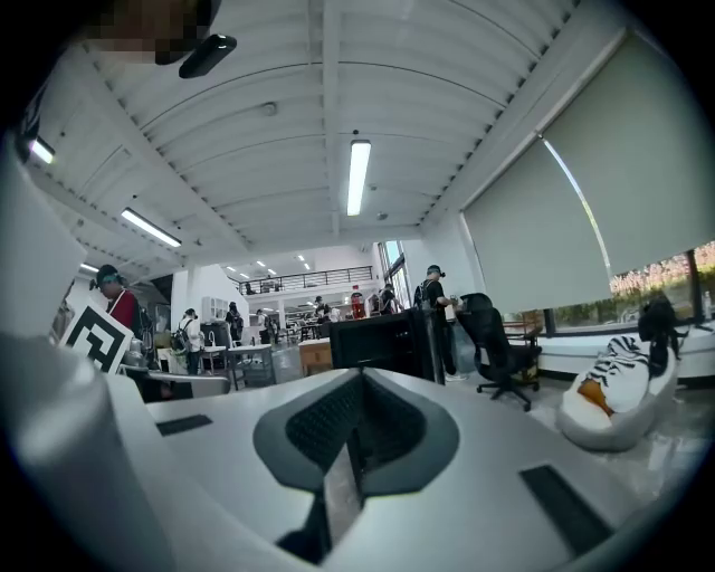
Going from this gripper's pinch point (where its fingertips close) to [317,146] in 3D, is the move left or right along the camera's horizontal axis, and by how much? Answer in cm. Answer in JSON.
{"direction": "left", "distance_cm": 45.8}

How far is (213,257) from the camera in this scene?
2978mm

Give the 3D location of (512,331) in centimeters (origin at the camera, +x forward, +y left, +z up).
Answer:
(173.6, -199.0, -60.4)

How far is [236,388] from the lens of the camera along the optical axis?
7.744ft

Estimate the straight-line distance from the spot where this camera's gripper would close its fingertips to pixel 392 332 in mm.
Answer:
681

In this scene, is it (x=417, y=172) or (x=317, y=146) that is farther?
(x=417, y=172)

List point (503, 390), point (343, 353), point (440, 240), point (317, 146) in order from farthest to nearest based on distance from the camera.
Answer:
point (440, 240) → point (317, 146) → point (503, 390) → point (343, 353)

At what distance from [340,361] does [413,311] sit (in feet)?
1.205

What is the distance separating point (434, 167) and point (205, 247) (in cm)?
445.9

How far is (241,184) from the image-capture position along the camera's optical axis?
1.726 meters

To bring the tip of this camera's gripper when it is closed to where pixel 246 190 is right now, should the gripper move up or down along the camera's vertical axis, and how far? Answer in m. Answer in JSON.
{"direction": "up", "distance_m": 1.330}

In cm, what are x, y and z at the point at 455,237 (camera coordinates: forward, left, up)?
(257.7, -159.6, 80.9)

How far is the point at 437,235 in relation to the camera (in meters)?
3.025

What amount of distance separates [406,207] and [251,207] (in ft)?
8.577

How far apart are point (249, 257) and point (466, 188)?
4170 millimetres

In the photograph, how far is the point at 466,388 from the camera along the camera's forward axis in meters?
1.675

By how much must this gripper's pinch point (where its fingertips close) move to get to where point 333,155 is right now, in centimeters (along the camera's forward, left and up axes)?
(148.6, 29.4, 149.0)

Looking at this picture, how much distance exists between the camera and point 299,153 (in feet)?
5.065

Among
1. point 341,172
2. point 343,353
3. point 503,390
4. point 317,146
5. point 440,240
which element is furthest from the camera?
point 440,240

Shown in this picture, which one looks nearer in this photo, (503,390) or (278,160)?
(503,390)

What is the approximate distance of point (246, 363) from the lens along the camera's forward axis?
2779mm

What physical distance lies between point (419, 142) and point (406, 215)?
1.617m

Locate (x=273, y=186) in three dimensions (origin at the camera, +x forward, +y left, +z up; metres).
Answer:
(1.908, 1.161, 1.321)

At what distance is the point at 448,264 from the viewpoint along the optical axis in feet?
9.369

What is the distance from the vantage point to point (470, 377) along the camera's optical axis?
6.291 ft

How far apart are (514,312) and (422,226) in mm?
2446

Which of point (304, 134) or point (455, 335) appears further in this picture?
point (455, 335)
